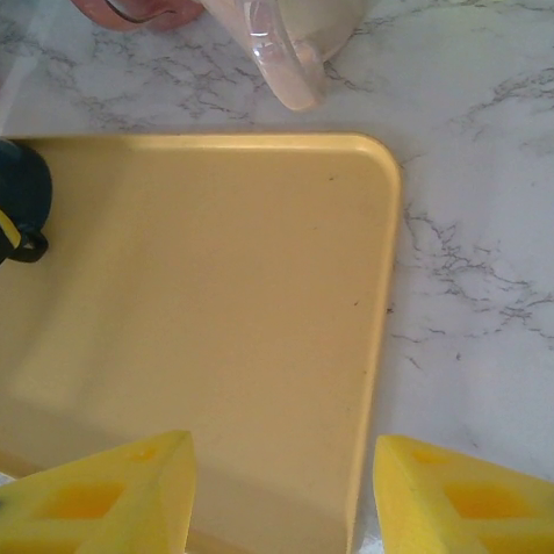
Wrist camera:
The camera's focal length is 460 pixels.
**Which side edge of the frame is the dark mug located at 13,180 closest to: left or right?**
left

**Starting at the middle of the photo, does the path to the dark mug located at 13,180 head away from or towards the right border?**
away from

